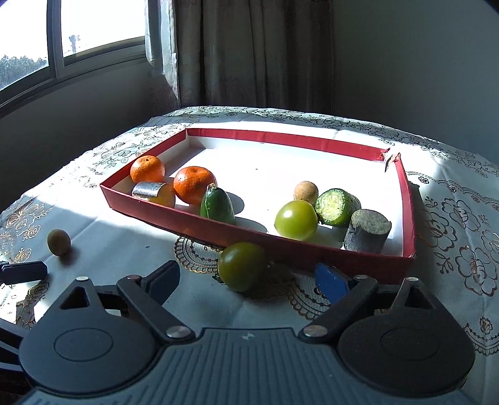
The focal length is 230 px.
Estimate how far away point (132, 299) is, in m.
0.07
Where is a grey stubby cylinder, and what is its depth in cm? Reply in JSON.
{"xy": [368, 231], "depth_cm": 15.1}
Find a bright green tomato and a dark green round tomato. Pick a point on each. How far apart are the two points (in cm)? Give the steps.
Bright green tomato: at (296, 220), depth ≈ 17.8 cm
Dark green round tomato: at (242, 266), depth ≈ 14.6 cm
Offset in the image plane ≈ 5.0 cm
Depth offset = 17.8 - 14.6 = 3.2 cm
Straight-line distance = √(offset in the image plane² + depth offset²) = √(5.0² + 3.2²) = 5.9 cm
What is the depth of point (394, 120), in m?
0.94
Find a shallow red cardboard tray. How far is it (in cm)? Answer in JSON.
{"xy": [312, 246], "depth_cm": 14.7}
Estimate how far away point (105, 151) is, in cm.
41.5
